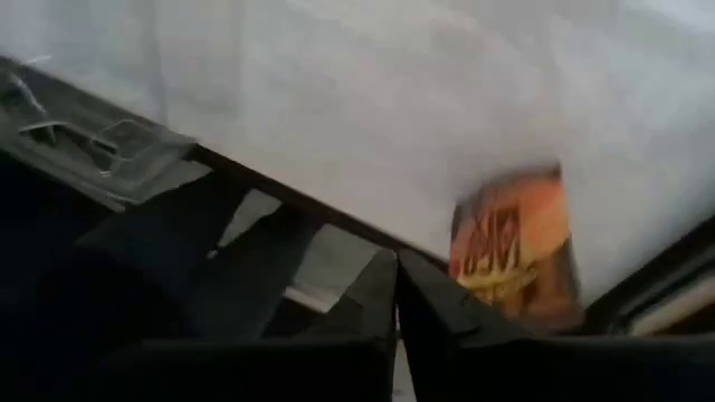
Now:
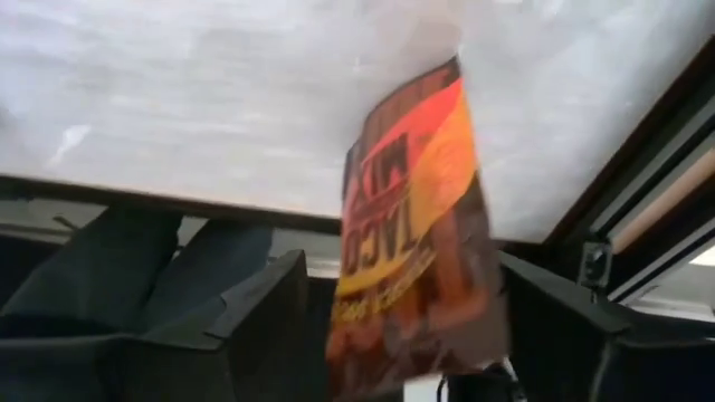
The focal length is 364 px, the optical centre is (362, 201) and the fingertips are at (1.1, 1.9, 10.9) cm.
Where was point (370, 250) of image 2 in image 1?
[485, 265]
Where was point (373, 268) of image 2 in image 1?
[488, 276]
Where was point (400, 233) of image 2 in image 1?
[510, 260]
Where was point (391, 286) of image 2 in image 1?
[501, 288]
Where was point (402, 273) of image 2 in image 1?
[511, 282]
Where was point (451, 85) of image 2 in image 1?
[554, 182]
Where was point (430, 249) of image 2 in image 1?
[534, 273]
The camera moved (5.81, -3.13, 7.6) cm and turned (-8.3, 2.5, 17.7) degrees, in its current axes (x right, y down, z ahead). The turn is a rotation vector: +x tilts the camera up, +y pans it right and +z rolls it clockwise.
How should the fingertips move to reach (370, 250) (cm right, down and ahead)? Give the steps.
In image 1: (485, 265)
Lens distortion: small
Corrected for the turn = (485, 265) rotated by (8.3, -2.5, -17.7) degrees = (472, 175)
Parallax in x = 472 - 370 = 102 px
Pixels from centre = 472 - 362 = 110 px
Depth = (focal length * move right - pixels from centre * move ahead) / parallax = (364 * 5.81 - 110 * 7.6) / 102 = (2114.84 - 836) / 102 = 1278.84 / 102 = 12.5 cm
Right of the camera = (x - centre x) * depth / focal length = (370 - 362) * 12.5 / 364 = 0.3 cm
Down from the camera = (y - centre y) * depth / focal length = (250 - 201) * 12.5 / 364 = 1.7 cm
Offset = (right, down, depth) - fingertips = (0.3, 1.7, 12.5) - (1.1, 1.9, 10.9) = (-0.8, -0.2, 1.6) cm
Would the fingertips close on that exact spot? no
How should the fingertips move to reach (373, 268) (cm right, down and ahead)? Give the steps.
In image 1: (488, 276)
Lens distortion: small
Corrected for the turn = (488, 276) rotated by (8.3, -2.5, -17.7) degrees = (478, 184)
Parallax in x = 478 - 373 = 105 px
Pixels from centre = 478 - 362 = 116 px
Depth = (focal length * move right - pixels from centre * move ahead) / parallax = (364 * 5.81 - 116 * 7.6) / 105 = (2114.84 - 881.6) / 105 = 1233.24 / 105 = 11.7 cm
Right of the camera = (x - centre x) * depth / focal length = (373 - 362) * 11.7 / 364 = 0.4 cm
Down from the camera = (y - centre y) * depth / focal length = (268 - 201) * 11.7 / 364 = 2.2 cm
Offset = (right, down, depth) - fingertips = (0.4, 2.2, 11.7) - (1.1, 1.9, 10.9) = (-0.7, 0.3, 0.8) cm
Would the fingertips close on that exact spot? maybe
